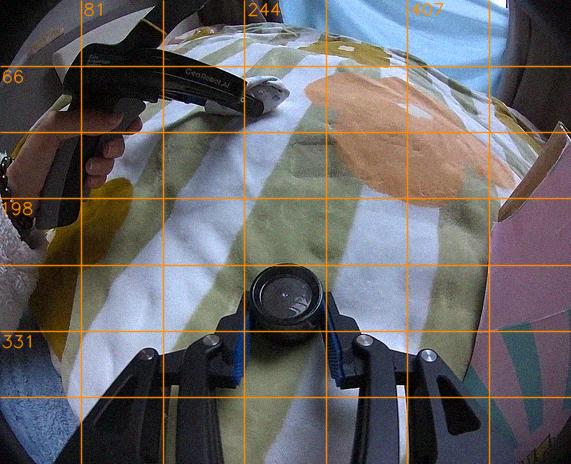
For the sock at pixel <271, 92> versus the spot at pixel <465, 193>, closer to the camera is the spot at pixel <465, 193>.
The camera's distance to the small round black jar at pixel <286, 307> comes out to 0.100 meters.
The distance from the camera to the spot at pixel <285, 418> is 0.081 meters.
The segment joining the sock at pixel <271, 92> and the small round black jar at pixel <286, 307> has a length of 0.195 meters.
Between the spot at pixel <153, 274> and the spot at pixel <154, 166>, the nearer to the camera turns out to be the spot at pixel <153, 274>.
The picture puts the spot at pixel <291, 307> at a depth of 0.099 meters.
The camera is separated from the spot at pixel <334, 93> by 0.218 meters.
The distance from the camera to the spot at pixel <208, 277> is 0.135 meters.
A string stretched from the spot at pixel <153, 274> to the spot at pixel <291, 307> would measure 0.099 meters.
